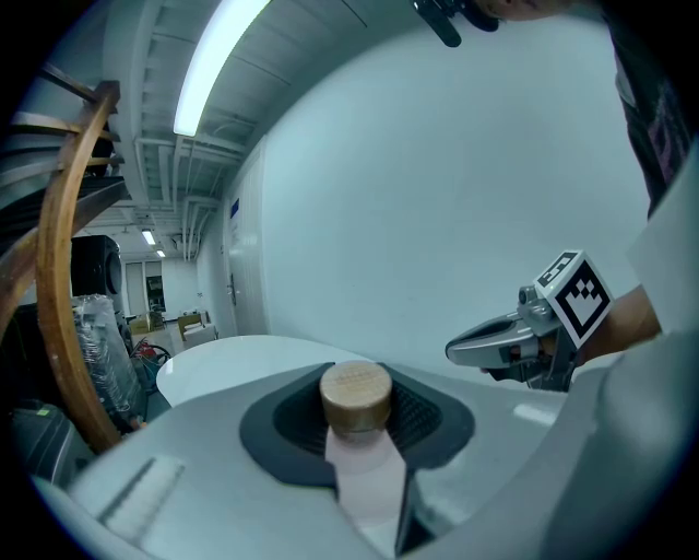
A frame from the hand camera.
pale wall (x, y) = (437, 196)
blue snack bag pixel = blue snack bag not found
